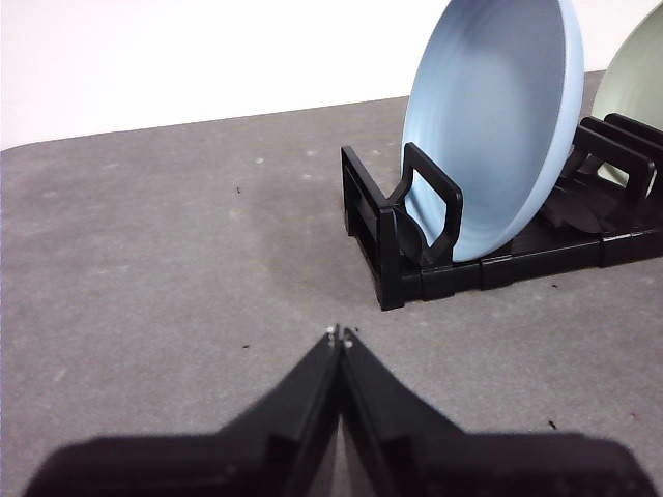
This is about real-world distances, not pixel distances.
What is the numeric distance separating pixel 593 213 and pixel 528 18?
0.532 feet

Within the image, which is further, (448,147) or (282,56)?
(282,56)

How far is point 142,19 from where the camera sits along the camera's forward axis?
657 millimetres

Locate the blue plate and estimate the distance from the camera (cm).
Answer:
[487, 124], 34.2 cm

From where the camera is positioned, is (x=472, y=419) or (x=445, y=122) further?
(x=445, y=122)

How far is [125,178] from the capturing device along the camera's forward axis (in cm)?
55.9

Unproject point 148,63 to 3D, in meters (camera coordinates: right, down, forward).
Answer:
(-0.277, -0.270, 0.686)

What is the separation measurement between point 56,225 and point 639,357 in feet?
1.646

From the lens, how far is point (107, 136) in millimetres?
701

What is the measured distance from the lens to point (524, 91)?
0.305 m

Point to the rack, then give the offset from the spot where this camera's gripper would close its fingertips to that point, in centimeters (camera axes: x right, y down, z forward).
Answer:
(414, 243), offset (5.8, -3.1, 22.6)

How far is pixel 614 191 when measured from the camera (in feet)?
1.248

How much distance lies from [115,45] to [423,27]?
0.456 m

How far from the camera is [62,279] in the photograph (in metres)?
0.387

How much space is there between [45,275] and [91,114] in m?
0.403

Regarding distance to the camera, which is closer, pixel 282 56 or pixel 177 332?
pixel 177 332

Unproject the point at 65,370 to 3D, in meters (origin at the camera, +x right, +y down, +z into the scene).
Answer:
(-0.173, 0.077, 0.300)

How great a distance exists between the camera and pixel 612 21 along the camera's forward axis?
30.67 inches

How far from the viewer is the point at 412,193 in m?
0.409
